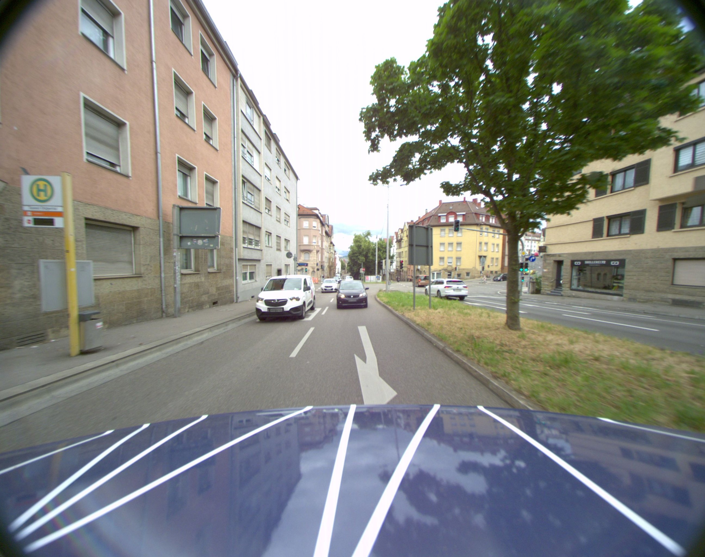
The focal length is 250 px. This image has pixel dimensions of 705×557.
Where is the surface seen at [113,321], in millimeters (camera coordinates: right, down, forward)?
(-6793, 1134, 6997)

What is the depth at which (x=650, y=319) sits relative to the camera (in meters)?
10.3

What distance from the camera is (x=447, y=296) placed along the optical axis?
16.0 m

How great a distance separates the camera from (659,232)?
14541 mm

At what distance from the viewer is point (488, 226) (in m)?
53.7

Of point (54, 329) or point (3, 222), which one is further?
point (54, 329)

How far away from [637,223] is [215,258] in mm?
25275

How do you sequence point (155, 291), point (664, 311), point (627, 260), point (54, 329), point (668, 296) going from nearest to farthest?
point (54, 329) < point (155, 291) < point (664, 311) < point (668, 296) < point (627, 260)

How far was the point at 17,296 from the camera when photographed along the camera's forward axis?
495 centimetres

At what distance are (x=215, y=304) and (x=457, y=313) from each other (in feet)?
37.5

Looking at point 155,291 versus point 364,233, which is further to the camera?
point 364,233

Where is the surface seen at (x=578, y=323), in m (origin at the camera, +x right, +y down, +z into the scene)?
(7.97, 1.49, 8.80)

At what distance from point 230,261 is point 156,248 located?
5299 millimetres

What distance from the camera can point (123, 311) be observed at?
726 centimetres

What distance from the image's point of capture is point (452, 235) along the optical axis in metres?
55.4

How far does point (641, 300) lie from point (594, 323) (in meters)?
11.4

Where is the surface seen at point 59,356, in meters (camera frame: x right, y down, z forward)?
(-5.97, 1.53, 5.02)

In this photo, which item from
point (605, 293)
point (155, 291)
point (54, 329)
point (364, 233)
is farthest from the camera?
point (364, 233)

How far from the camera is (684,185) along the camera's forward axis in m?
13.1

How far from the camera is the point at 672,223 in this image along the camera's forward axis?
14016 mm

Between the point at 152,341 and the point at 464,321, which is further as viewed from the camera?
the point at 464,321

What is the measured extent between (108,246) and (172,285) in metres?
2.25

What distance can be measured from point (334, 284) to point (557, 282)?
70.3ft
